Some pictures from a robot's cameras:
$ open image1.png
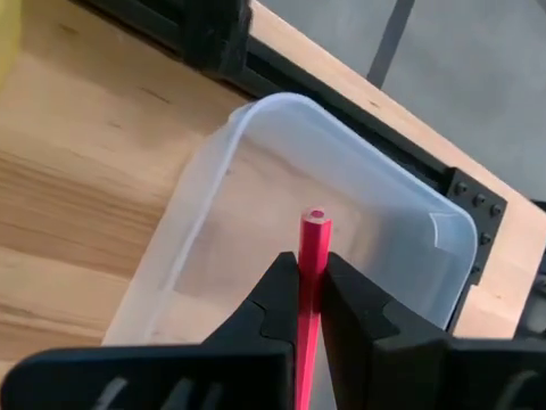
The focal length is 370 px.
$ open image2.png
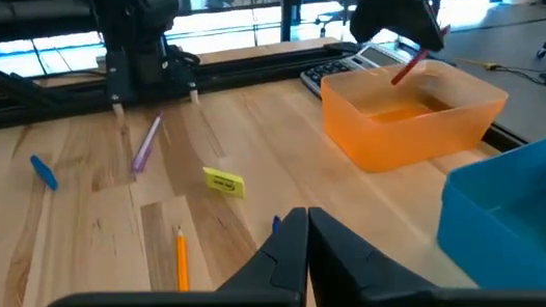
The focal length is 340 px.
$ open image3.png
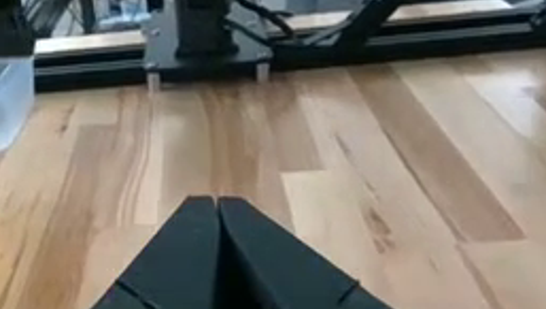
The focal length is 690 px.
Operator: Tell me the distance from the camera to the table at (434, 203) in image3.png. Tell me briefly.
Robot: The depth is 47.4 centimeters.
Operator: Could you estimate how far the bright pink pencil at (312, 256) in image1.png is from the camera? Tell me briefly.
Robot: Roughly 9.2 centimeters.
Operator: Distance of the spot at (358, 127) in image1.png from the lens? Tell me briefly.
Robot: I'd estimate 19.3 centimeters.
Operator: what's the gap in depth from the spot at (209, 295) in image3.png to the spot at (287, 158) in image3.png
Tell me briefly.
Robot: Around 46.2 centimeters, I think.
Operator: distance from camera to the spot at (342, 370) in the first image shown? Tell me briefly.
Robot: It's 7.4 centimeters away.
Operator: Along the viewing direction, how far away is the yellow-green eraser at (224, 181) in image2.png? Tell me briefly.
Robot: Depth: 33.5 centimeters.
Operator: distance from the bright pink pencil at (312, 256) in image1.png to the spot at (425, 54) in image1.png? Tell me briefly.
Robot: Looks like 138.5 centimeters.
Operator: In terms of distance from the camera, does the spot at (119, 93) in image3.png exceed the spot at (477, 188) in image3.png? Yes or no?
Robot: Yes
